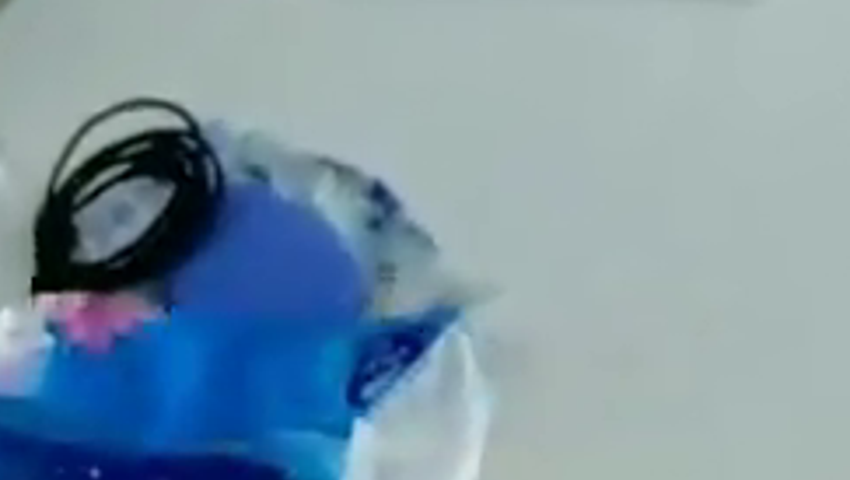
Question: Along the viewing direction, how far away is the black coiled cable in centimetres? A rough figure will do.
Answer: 35 centimetres

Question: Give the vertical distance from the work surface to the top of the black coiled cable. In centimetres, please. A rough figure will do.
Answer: 3 centimetres

